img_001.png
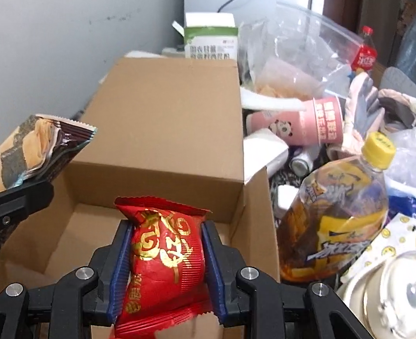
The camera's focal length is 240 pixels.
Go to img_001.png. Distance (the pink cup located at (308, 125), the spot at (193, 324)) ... 338 millimetres
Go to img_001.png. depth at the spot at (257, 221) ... 218 millimetres
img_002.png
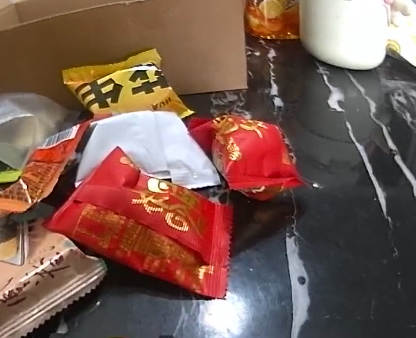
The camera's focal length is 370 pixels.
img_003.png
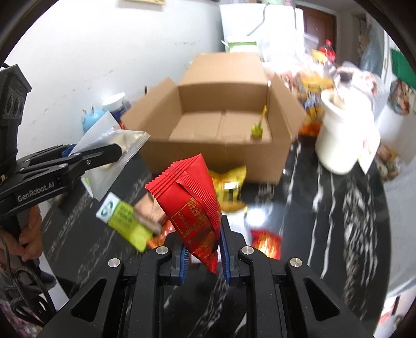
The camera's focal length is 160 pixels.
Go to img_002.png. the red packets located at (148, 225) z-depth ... 144 millimetres
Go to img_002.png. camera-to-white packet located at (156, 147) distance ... 195 millimetres
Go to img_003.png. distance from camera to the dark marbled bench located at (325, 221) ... 187 millimetres
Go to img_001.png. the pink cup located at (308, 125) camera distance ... 375 millimetres
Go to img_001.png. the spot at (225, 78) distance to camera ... 372 millimetres
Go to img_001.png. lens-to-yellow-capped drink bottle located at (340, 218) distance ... 183 millimetres
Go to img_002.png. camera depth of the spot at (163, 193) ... 156 millimetres
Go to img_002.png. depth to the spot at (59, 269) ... 130 millimetres
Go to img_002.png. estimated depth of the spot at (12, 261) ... 130 millimetres
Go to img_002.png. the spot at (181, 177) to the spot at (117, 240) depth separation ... 53 millimetres
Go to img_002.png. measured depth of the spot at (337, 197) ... 194 millimetres
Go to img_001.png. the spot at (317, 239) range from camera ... 202 millimetres
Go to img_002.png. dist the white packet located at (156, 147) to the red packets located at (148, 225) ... 61 millimetres
